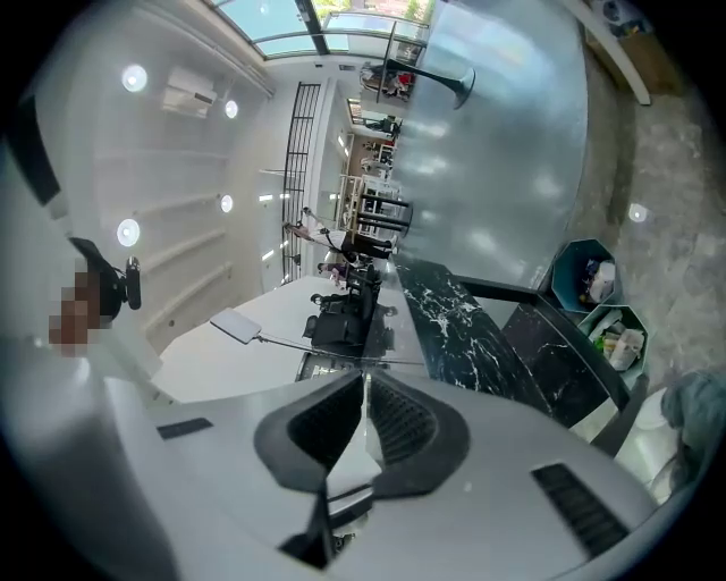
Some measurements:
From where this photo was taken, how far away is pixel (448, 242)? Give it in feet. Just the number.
4.0
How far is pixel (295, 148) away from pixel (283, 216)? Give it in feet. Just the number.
8.8
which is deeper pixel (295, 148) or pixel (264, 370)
pixel (295, 148)
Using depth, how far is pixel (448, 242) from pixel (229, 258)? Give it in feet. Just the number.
25.9
